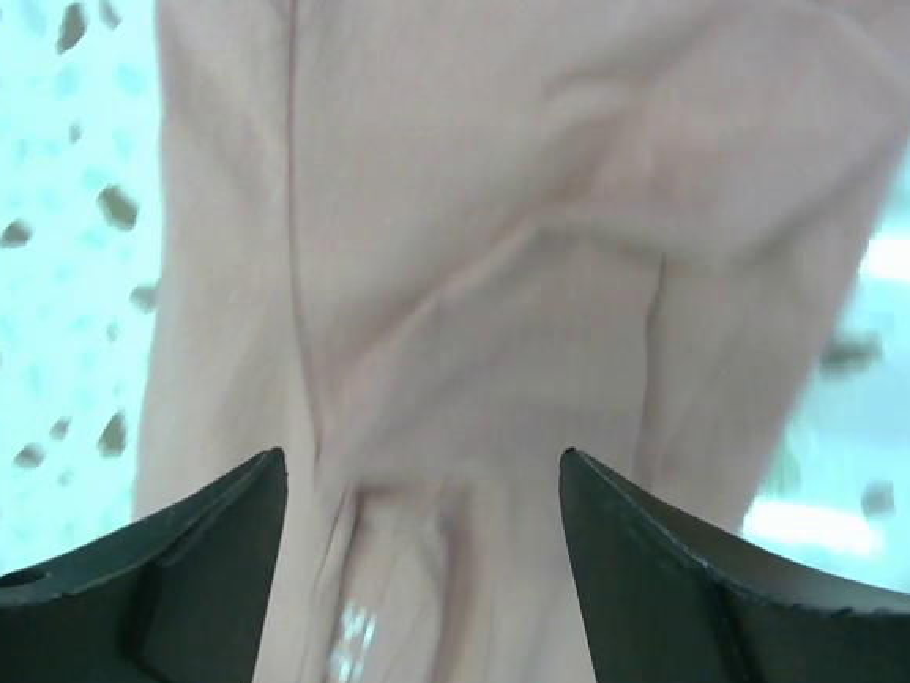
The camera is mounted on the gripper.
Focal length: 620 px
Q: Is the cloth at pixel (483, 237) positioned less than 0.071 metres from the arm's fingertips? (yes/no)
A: no
